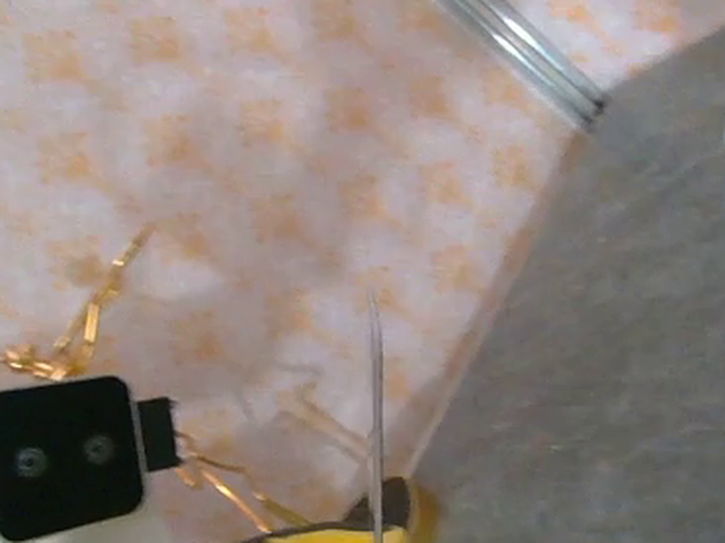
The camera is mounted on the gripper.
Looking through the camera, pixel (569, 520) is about 44.9 centimetres away.
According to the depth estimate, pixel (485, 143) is 86.3 centimetres from the camera.
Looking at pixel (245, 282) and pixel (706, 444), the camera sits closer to pixel (706, 444).
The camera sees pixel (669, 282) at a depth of 52.1 centimetres.
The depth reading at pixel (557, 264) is 68.5 centimetres.
